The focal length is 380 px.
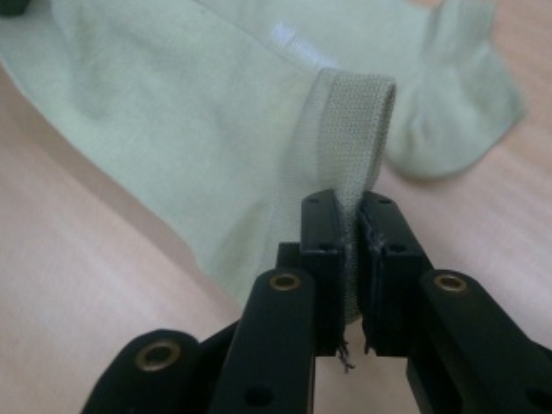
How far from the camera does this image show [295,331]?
61mm

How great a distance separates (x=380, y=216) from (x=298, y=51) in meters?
0.136

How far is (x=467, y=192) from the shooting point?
6.56 inches

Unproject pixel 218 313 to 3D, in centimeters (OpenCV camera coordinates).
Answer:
(-2.4, 4.5, 16.3)

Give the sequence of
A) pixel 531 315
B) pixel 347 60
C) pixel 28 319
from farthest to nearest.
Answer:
1. pixel 347 60
2. pixel 28 319
3. pixel 531 315

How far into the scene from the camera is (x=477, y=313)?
61 millimetres

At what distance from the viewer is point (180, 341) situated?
63 millimetres

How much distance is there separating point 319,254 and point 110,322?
12.6cm

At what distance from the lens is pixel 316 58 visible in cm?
19.4

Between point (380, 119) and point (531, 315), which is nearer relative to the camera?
point (380, 119)

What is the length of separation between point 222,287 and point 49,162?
107 mm

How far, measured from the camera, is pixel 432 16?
195 mm

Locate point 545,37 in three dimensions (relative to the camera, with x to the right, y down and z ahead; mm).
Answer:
(141, -89, 185)

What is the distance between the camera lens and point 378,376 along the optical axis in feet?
0.489

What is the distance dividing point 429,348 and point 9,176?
205mm

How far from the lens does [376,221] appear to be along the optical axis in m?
0.087

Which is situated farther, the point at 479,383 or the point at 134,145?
the point at 134,145

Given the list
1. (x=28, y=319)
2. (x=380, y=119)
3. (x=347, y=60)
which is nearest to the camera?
(x=380, y=119)

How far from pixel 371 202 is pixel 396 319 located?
32mm

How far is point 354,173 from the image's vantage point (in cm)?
10.3

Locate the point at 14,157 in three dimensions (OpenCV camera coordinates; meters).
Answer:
(-0.128, -0.024, 0.197)

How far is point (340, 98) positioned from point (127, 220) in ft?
0.391

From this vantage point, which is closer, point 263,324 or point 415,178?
point 263,324
